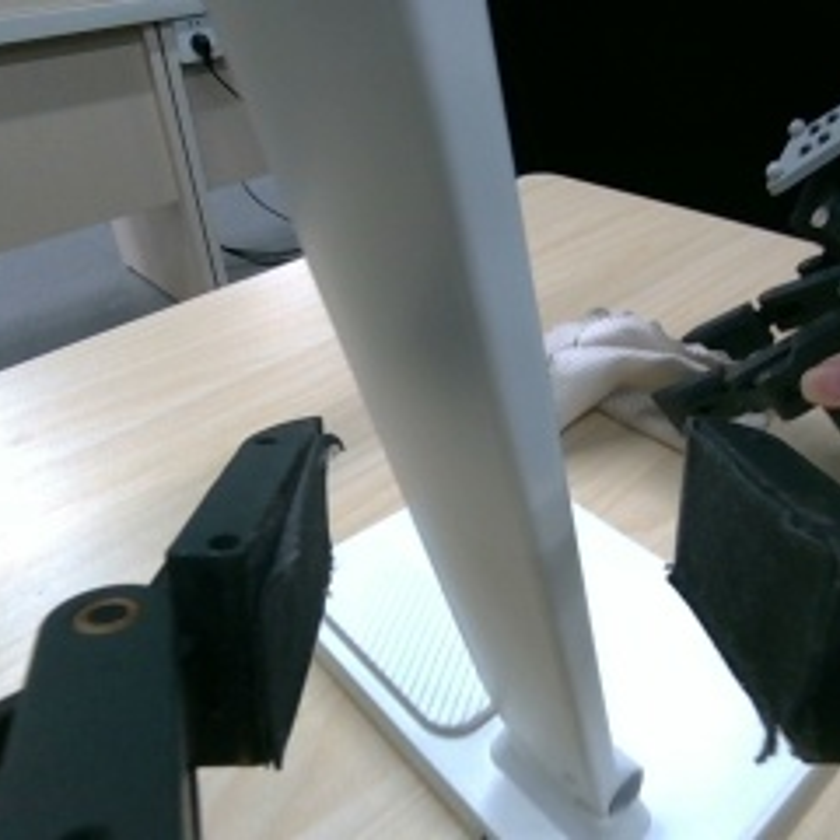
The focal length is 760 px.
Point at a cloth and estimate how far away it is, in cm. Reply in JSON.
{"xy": [617, 358], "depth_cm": 36.5}
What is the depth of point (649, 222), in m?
0.607
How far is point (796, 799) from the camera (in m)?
0.219
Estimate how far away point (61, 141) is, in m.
1.457
